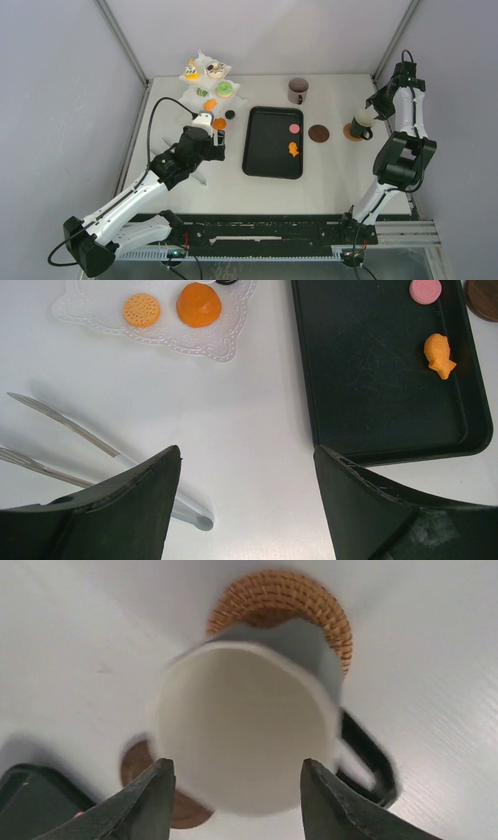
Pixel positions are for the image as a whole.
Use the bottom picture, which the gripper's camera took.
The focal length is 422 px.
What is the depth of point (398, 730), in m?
0.284
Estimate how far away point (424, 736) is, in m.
0.280
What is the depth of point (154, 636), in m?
0.302
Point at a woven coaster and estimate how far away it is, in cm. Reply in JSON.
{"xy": [284, 597], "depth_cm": 26.1}
